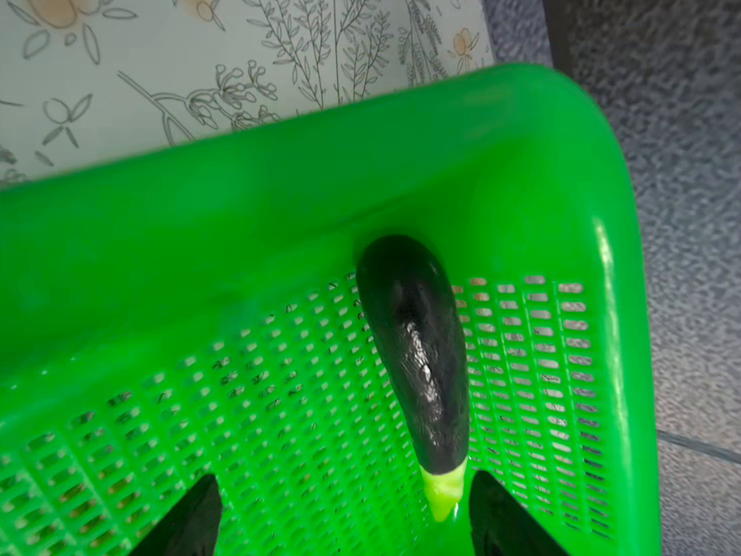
The lateral move that lines the hand up with the dark purple eggplant is 31 mm to the right.
The distance from the camera to the dark purple eggplant is 139 mm.
The lateral offset of the green plastic basket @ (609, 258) from the gripper fingertips is 86 mm to the right.
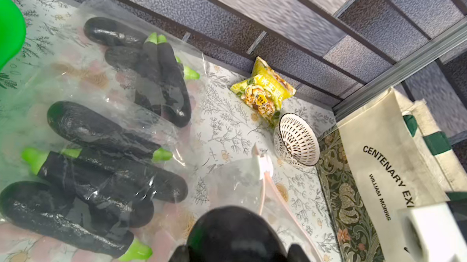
The distance from the camera to the dark purple eggplant @ (235, 259) is 83 mm.
